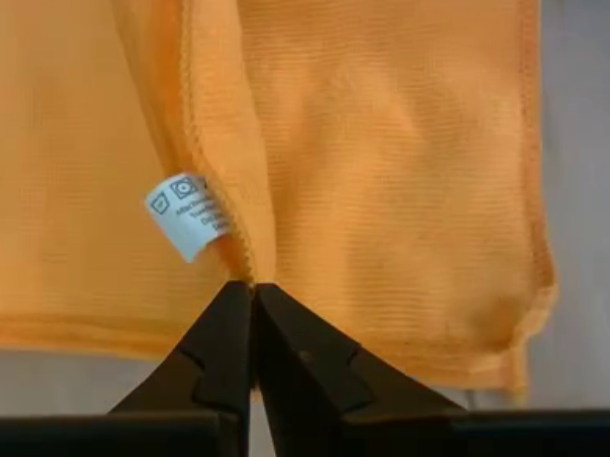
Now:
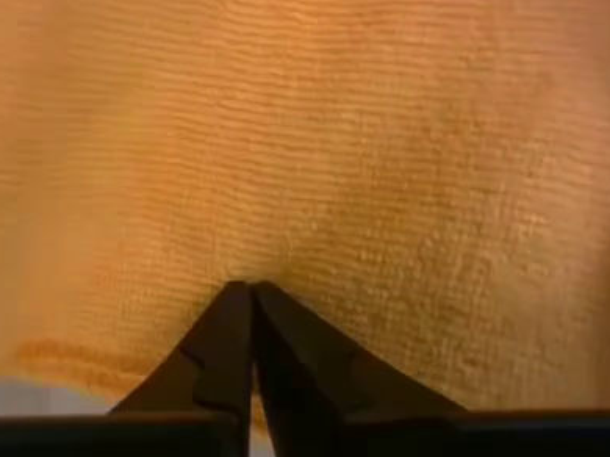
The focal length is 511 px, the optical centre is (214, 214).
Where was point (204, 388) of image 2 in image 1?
on the gripper
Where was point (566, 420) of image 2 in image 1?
on the gripper
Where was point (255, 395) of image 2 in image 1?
on the gripper
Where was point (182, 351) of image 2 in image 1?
on the gripper
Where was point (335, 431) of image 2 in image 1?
on the gripper
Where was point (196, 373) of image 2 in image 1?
on the gripper
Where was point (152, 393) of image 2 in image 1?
on the gripper
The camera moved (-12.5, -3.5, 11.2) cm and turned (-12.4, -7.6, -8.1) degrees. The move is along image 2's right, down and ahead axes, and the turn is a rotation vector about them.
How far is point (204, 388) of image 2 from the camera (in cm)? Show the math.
Same point in image 1: it moves with the camera, so can't triangulate
Depth ≈ 6.2 cm
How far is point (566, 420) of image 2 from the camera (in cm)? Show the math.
Same point in image 1: it moves with the camera, so can't triangulate
Depth ≈ 3.6 cm
